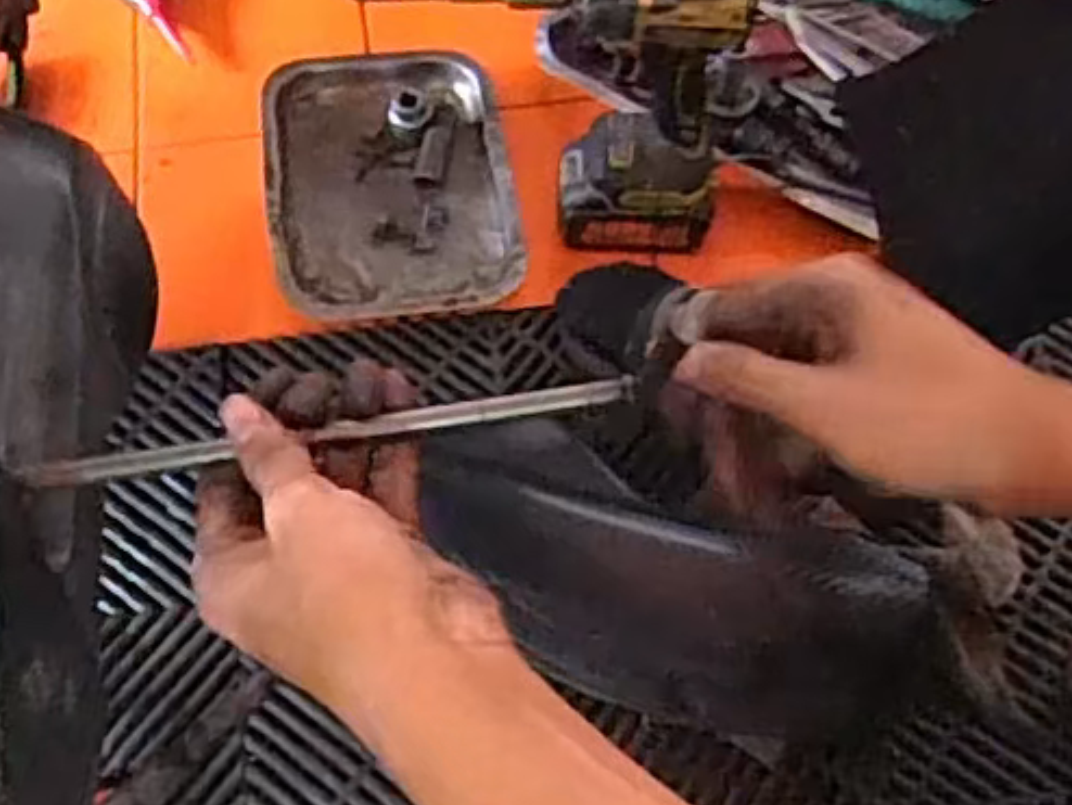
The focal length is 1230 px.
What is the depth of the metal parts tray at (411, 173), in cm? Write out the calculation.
Edges: (393, 55), (393, 321)
True size across the line of sight ≈ 21.0 cm
Size in pixels = 321 - 55 = 266 px
Distance = focal length × true size / size in pixels = 1230 × 21.0 / 266 = 97.1 cm
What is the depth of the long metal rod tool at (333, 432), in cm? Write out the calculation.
Edges: (26, 483), (633, 389)
True size across the line of sight ≈ 21.4 cm
Size in pixels = √((633 - 26)² + (483 - 389)²) = 614 px
Distance = focal length × true size / size in pixels = 1230 × 21.4 / 614 = 42.9 cm
